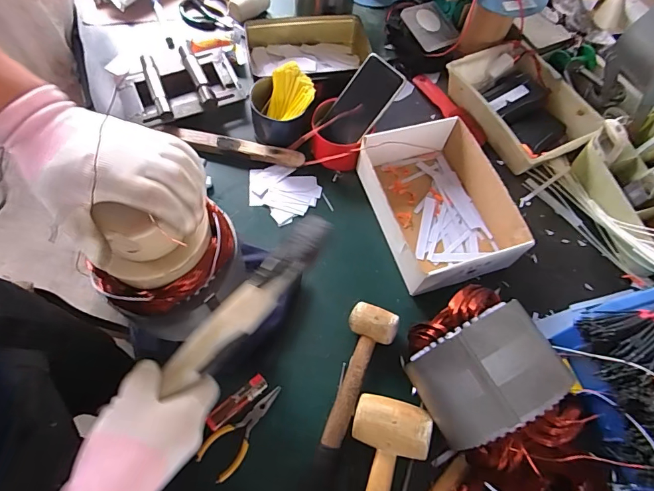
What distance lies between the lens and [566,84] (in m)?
0.730

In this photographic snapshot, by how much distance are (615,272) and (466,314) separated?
35.9cm

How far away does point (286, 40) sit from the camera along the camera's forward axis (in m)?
0.796

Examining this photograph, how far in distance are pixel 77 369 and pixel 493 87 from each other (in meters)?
0.829

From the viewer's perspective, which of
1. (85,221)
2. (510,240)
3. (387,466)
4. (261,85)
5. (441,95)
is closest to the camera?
(85,221)

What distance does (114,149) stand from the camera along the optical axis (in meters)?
0.328

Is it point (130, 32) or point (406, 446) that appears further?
point (130, 32)

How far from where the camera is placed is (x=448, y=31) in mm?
866

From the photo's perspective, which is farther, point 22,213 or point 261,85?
point 22,213

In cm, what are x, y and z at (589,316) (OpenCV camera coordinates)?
(33.1, 9.0, 51.5)

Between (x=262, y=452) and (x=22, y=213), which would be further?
(x=22, y=213)

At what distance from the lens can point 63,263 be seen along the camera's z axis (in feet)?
4.777

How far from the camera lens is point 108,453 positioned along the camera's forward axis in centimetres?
30.1

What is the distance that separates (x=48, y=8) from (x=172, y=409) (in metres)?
0.790

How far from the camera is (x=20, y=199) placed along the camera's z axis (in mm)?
1478

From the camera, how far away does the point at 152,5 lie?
2.740 ft

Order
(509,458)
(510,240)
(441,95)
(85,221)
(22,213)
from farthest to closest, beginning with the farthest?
(22,213) > (441,95) > (510,240) > (509,458) > (85,221)

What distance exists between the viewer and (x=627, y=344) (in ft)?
1.587

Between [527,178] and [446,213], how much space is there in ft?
0.592

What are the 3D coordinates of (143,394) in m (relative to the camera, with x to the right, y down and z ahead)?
(-0.152, 0.124, 0.343)

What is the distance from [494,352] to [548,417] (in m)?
0.079

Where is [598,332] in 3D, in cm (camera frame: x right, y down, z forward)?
(33.1, 10.6, 49.9)

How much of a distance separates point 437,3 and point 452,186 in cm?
41.9
